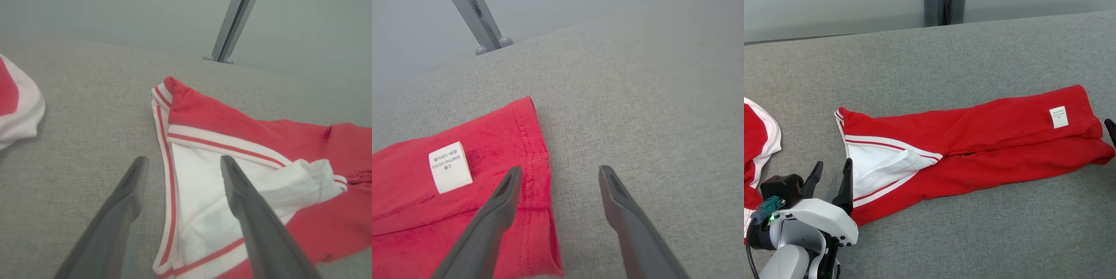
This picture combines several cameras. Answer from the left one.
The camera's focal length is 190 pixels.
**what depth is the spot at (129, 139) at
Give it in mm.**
176 mm.

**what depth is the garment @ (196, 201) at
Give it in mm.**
140 mm.

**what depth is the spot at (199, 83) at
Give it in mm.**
271 mm.

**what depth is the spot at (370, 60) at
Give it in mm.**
683 mm.

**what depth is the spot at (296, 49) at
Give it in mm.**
648 mm.

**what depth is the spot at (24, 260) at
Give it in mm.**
106 mm.

